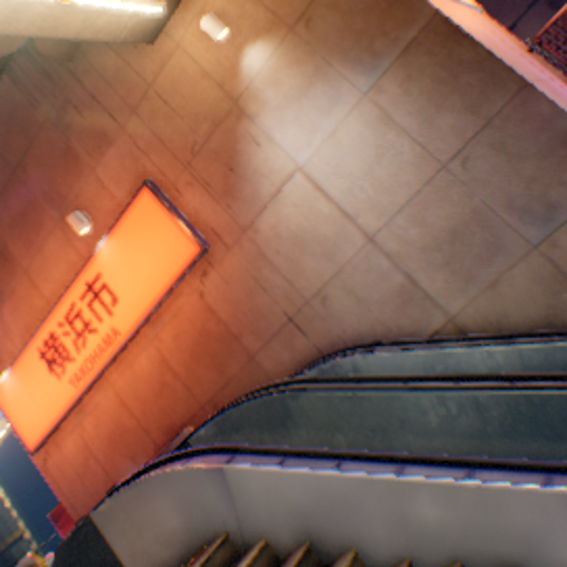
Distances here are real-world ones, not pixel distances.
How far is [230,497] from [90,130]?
25.1 feet

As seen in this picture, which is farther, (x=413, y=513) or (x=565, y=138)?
(x=565, y=138)

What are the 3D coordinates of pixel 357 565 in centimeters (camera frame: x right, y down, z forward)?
(54, 228, 626)

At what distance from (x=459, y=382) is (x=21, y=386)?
981 centimetres

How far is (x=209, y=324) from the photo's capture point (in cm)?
1187

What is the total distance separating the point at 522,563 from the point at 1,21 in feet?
25.4

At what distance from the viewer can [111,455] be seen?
13738 mm

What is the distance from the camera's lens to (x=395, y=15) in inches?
360

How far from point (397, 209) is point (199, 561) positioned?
548 cm

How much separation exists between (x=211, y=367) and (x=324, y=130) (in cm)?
469

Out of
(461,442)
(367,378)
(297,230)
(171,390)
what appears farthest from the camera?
(171,390)

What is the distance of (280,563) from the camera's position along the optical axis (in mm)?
6572

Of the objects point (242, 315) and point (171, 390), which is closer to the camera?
point (242, 315)

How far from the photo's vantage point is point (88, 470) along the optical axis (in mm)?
14139

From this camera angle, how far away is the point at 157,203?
1144 cm

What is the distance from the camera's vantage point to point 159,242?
1164cm

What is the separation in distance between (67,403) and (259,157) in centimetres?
672

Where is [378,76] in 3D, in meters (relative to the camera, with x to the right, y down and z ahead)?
(1.32, -2.99, 9.47)

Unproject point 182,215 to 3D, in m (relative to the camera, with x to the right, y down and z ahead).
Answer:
(-1.79, -1.20, 11.44)

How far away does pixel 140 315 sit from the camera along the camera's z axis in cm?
1225

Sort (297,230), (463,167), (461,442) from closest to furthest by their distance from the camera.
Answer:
1. (461,442)
2. (463,167)
3. (297,230)

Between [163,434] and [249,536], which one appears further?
[163,434]

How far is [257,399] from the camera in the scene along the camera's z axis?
881 cm
